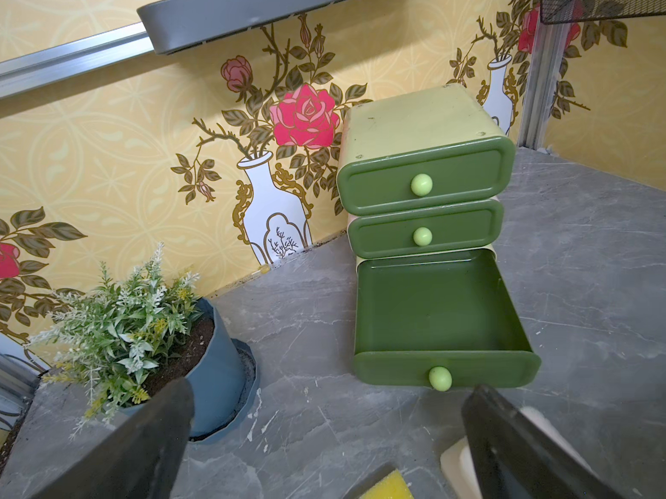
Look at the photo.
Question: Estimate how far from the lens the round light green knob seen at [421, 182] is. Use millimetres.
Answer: Approximately 328 millimetres.

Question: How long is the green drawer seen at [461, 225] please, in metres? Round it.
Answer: Approximately 0.19 metres.

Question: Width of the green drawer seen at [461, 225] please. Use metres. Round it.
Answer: Approximately 0.06 metres.

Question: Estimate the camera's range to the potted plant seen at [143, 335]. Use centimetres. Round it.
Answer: Approximately 28 centimetres.

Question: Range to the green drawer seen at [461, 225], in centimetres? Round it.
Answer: Approximately 35 centimetres.

